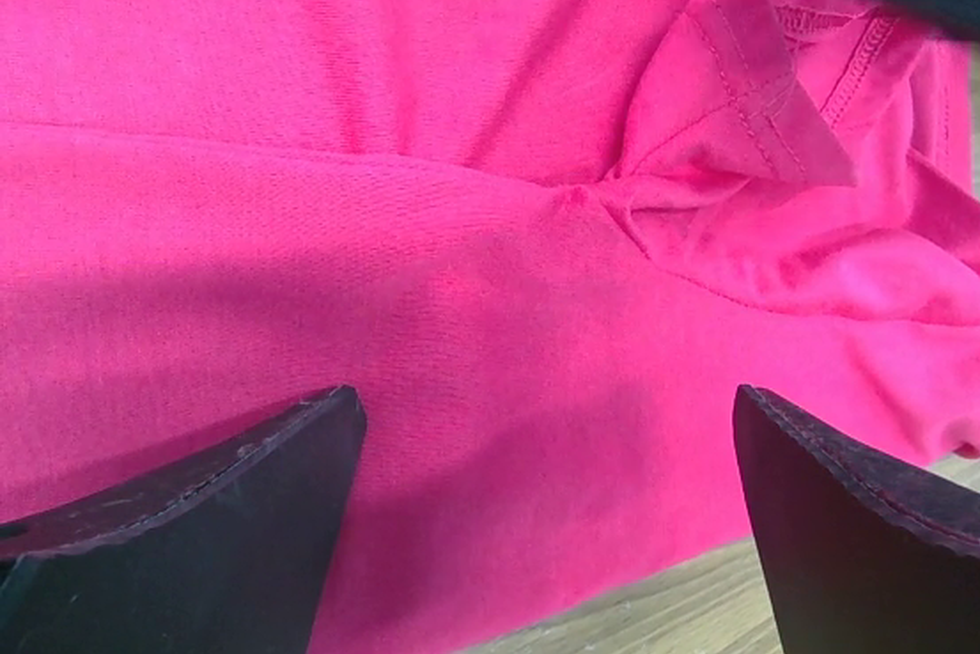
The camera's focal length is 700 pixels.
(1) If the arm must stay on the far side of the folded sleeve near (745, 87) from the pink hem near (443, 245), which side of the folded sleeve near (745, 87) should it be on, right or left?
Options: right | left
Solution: right
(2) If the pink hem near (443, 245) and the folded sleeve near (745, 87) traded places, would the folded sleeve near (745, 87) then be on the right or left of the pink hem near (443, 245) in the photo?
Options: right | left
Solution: left
